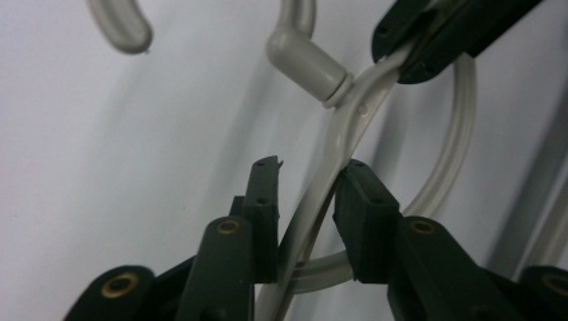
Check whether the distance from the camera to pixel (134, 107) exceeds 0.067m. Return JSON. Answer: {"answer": true}
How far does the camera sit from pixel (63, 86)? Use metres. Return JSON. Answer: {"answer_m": 0.170}
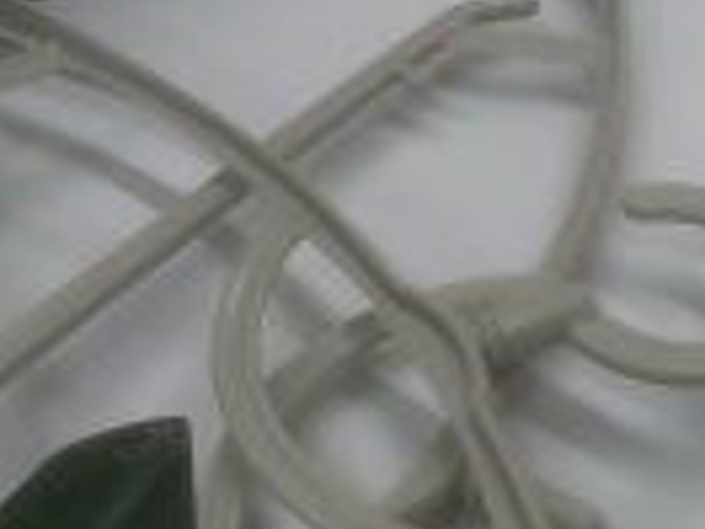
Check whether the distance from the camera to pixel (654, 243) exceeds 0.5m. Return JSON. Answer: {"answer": false}
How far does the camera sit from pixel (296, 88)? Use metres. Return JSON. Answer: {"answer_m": 0.370}
